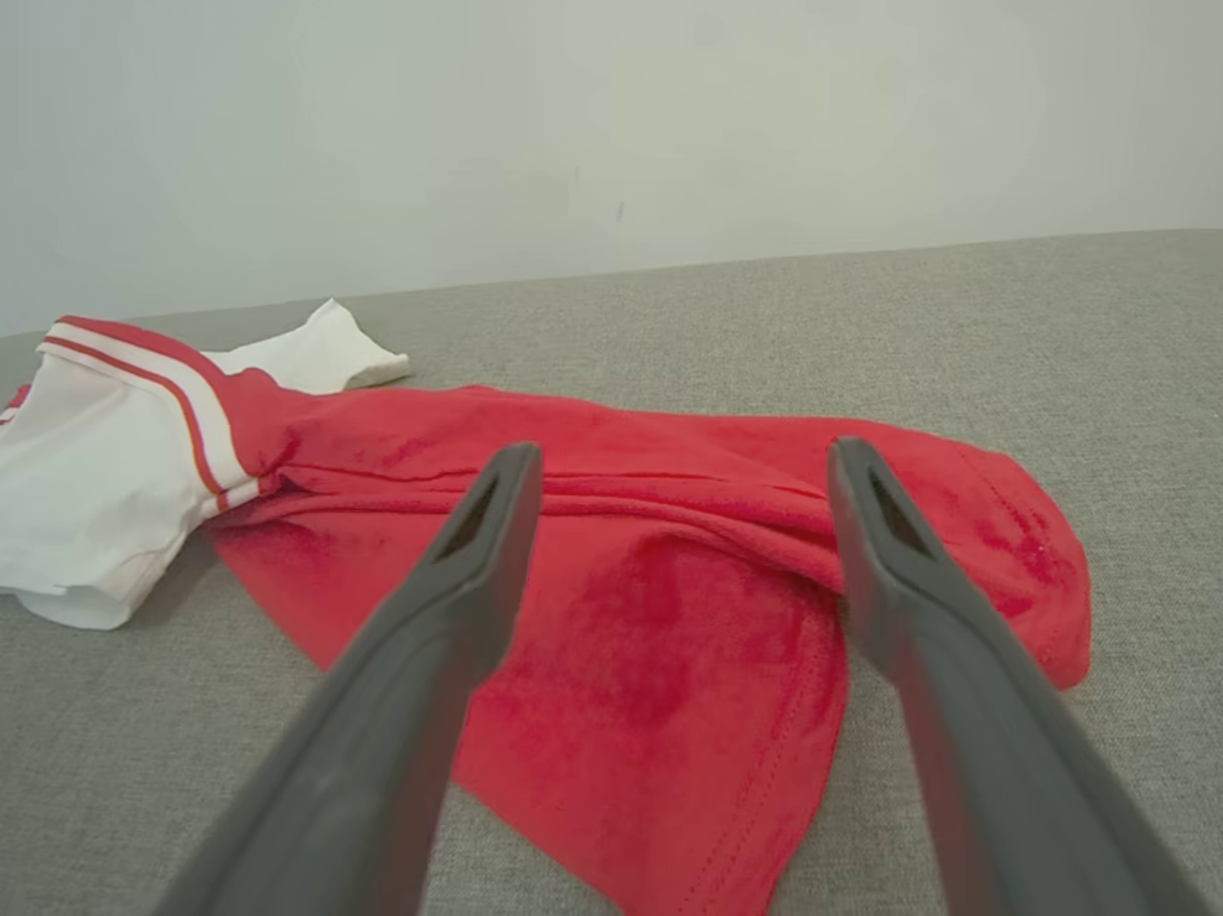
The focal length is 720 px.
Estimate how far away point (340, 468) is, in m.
0.243
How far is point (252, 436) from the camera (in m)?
0.250
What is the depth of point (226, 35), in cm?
58.0
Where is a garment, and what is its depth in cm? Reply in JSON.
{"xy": [653, 715], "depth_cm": 18.7}
